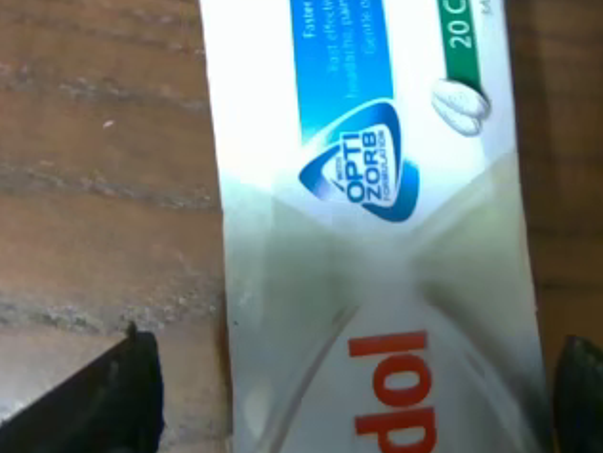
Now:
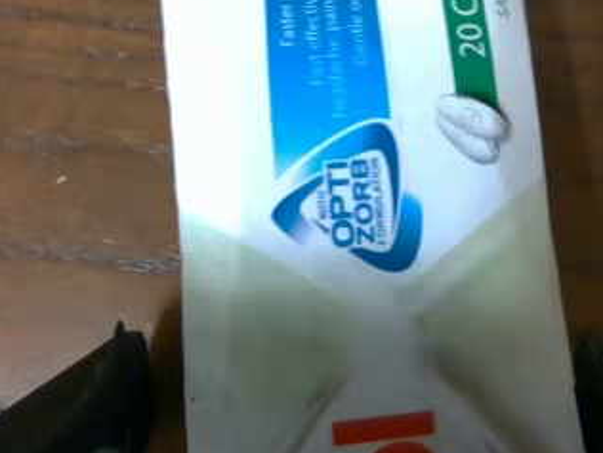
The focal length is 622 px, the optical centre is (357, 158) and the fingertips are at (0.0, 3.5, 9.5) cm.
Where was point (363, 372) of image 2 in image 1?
[372, 300]
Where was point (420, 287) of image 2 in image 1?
[417, 235]
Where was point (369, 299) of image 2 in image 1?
[376, 244]
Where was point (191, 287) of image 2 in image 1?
[232, 232]
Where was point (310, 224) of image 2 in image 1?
[329, 184]
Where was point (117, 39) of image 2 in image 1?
[163, 5]
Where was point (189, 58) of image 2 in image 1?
[228, 45]
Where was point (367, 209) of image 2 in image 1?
[375, 172]
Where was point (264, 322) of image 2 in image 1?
[292, 261]
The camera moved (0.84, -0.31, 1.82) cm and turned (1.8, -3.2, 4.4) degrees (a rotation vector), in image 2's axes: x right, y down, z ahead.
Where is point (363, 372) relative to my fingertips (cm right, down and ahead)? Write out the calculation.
Same point in image 1: (372, 300)
Lens distortion: small
Corrected for the turn = (372, 300) rotated by (-1.8, 3.2, -4.4) degrees = (419, 318)
Parallax in x = 419 − 363 = 56 px
Pixels from centre = 419 − 357 = 62 px
Depth = (focal length × move right − pixels from centre × move ahead) / parallax = (622 × 0.84 − 62 × 1.82) / 56 = (522.48 − 112.84) / 56 = 409.64 / 56 = 7.3 cm
Right of the camera = (x − centre x) × depth / focal length = (363 − 357) × 7.3 / 622 = 0.1 cm
Down from the camera = (y − centre y) × depth / focal length = (372 − 158) × 7.3 / 622 = 2.5 cm
Offset = (right, down, depth) − fingertips = (0.1, 2.5, 7.3) − (0.0, 3.5, 9.5) = (0.1, -1.0, -2.2) cm
Is that point where the fingertips would close? maybe
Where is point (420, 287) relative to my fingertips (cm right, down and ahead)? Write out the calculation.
Same point in image 1: (417, 235)
Lens distortion: small
Corrected for the turn = (417, 235) rotated by (-1.8, 3.2, -4.4) degrees = (459, 249)
Parallax in x = 459 − 420 = 39 px
Pixels from centre = 459 − 357 = 102 px
Depth = (focal length × move right − pixels from centre × move ahead) / parallax = (622 × 0.84 − 102 × 1.82) / 39 = (522.48 − 185.64) / 39 = 336.84 / 39 = 8.6 cm
Right of the camera = (x − centre x) × depth / focal length = (420 − 357) × 8.6 / 622 = 0.9 cm
Down from the camera = (y − centre y) × depth / focal length = (287 − 158) × 8.6 / 622 = 1.8 cm
Offset = (right, down, depth) − fingertips = (0.9, 1.8, 8.6) − (0.0, 3.5, 9.5) = (0.9, -1.7, -0.9) cm
Is that point where the fingertips would close? no
